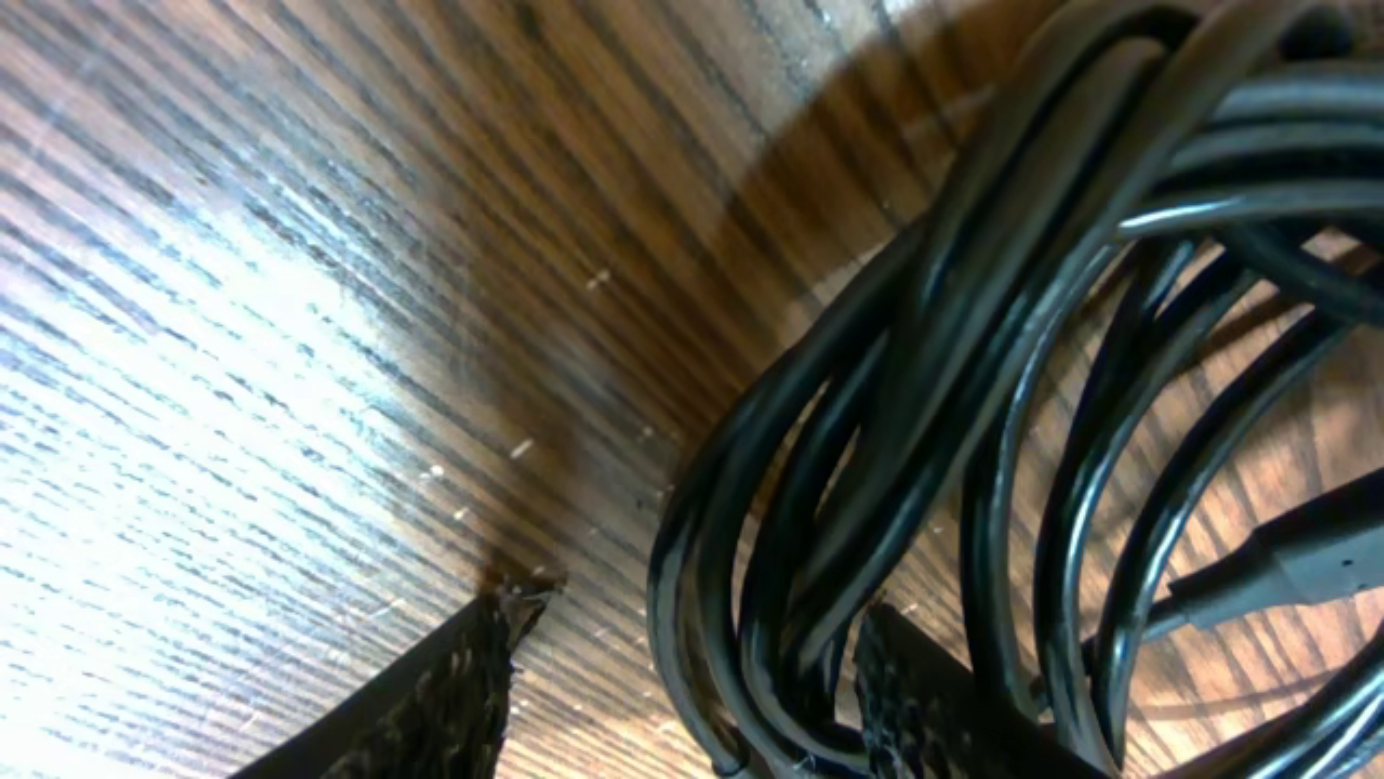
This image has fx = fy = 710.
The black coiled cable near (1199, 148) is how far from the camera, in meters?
The z-distance from the camera to the black coiled cable near (1199, 148) is 0.064 meters.
